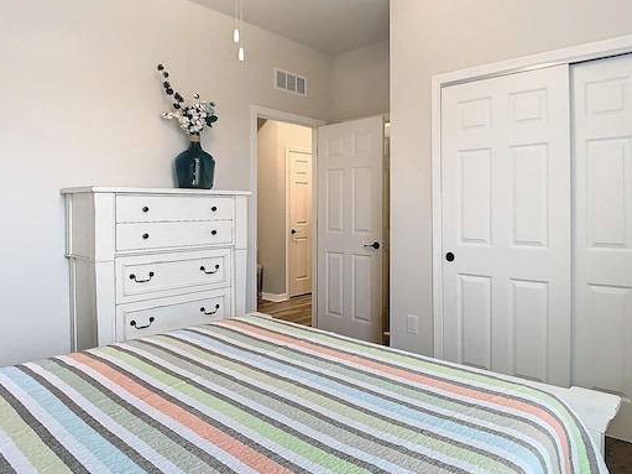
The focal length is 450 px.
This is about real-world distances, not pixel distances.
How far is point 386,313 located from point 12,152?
272 centimetres

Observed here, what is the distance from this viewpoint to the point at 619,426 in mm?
2213

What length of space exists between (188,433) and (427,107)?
2466 mm

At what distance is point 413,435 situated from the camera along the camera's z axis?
0.88 metres

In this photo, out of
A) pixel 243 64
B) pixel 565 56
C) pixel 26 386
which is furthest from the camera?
pixel 243 64

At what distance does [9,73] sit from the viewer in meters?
2.45

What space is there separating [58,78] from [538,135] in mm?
2731

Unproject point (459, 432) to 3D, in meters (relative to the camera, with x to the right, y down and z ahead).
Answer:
(0.28, 0.39, 0.88)

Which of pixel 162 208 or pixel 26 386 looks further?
pixel 162 208

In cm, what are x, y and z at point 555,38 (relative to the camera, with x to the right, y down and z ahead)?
(128, -105, 229)

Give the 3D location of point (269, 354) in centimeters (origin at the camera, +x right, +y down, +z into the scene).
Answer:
(-14, 36, 138)

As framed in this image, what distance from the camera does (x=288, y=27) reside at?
3.64 meters

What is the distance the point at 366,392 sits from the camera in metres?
1.09

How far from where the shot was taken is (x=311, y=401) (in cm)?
104

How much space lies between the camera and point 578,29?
7.28ft

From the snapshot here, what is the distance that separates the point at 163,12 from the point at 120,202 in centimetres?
149

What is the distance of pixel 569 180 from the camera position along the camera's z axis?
90.0 inches

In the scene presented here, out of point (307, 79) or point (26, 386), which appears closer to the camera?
point (26, 386)

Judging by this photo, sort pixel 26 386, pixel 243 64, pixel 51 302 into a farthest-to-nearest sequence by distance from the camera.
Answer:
pixel 243 64, pixel 51 302, pixel 26 386

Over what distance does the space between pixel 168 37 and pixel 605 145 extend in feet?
9.19

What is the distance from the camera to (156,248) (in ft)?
8.53

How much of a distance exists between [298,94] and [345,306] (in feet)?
6.37

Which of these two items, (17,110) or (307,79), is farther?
(307,79)
